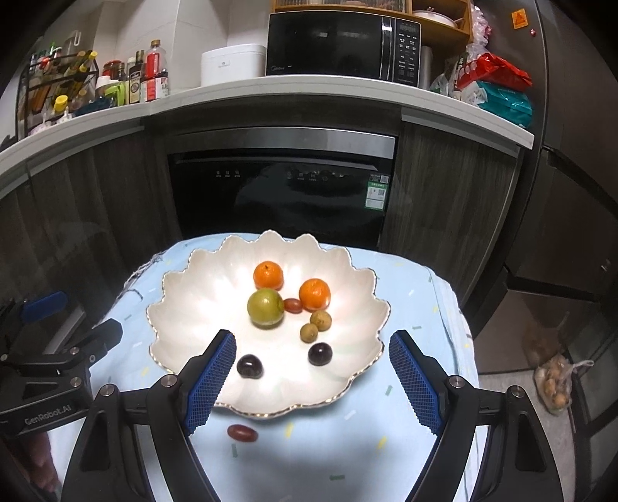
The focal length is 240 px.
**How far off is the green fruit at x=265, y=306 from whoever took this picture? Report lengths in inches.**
11.1

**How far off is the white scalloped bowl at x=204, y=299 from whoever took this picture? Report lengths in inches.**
12.5

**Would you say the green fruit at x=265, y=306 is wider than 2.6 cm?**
yes

